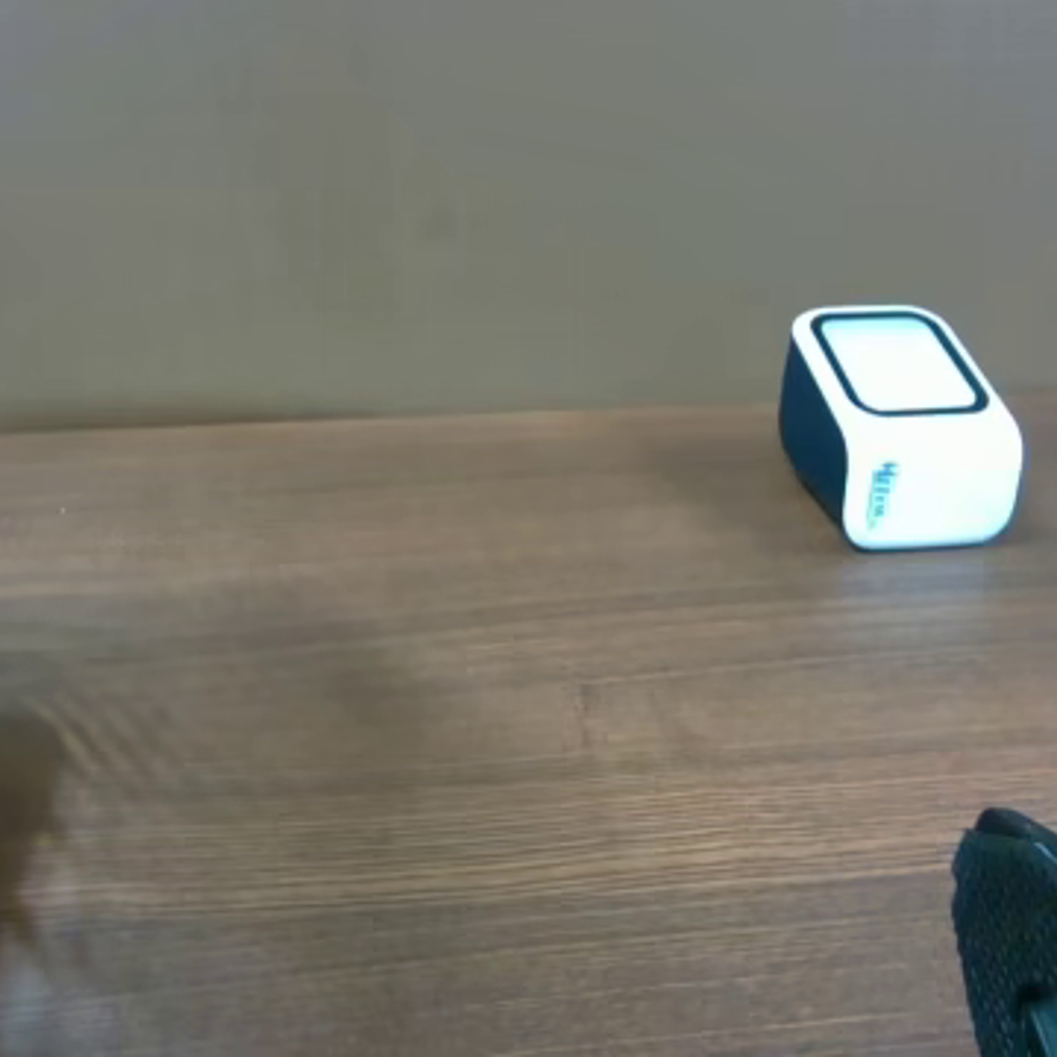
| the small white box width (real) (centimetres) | 11.6 |
